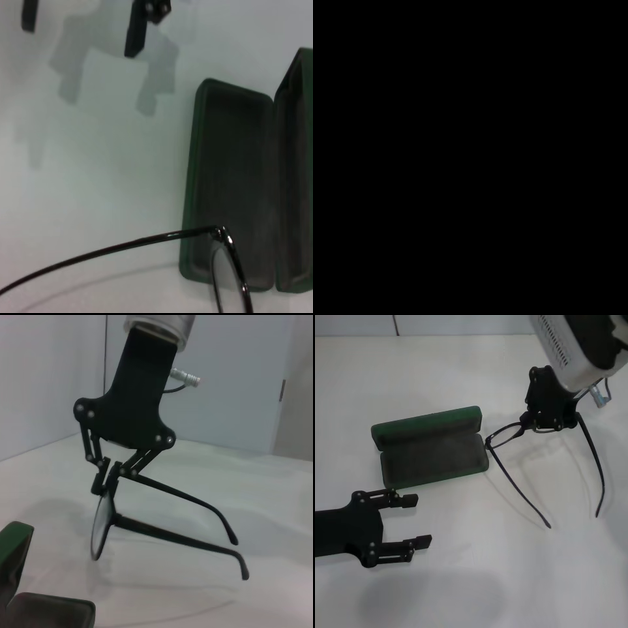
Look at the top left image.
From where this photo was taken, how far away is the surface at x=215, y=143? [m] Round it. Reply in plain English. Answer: Measured from the camera, the surface at x=215, y=143 is 0.34 m away.
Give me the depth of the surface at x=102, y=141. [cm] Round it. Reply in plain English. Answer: The surface at x=102, y=141 has a depth from the camera of 33 cm.
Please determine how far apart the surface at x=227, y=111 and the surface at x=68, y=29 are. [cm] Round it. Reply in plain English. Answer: Between the surface at x=227, y=111 and the surface at x=68, y=29, the distance is 16 cm.
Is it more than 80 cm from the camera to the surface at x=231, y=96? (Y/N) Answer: N
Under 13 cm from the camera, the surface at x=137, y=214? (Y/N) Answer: N
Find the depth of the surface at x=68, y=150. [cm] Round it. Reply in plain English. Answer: Looking through the camera, the surface at x=68, y=150 is about 31 cm away.
